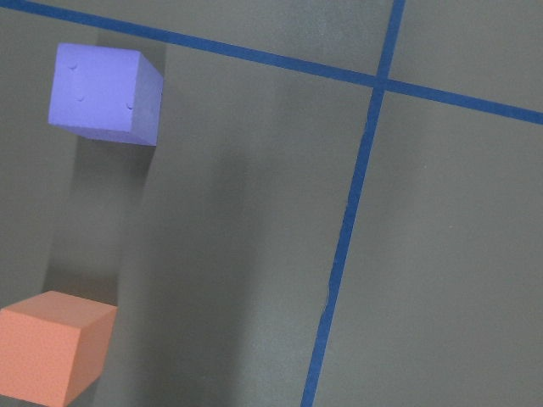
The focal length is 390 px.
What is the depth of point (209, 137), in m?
0.340
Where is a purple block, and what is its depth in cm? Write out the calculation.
Location: (106, 95)
Edges: (52, 88), (160, 100)
Apparent size = √((160 − 52)² + (100 − 88)²) = 109 px
True size ≈ 8.1 cm
Depth = focal length × true size / apparent size = 390 × 8.1 / 109 = 29.0 cm
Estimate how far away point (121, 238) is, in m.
0.339
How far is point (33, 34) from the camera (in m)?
0.343
